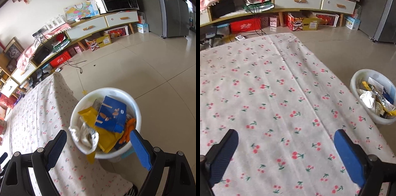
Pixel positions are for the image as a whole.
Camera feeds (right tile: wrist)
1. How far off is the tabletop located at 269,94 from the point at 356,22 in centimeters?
167.2 centimetres
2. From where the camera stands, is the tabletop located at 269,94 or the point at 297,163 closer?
The point at 297,163
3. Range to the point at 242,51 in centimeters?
32.7 centimetres
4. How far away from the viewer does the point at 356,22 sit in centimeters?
136.6 centimetres
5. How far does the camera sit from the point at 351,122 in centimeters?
24.6 centimetres
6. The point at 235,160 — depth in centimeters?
17.1 centimetres
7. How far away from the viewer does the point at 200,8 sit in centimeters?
60.4 centimetres
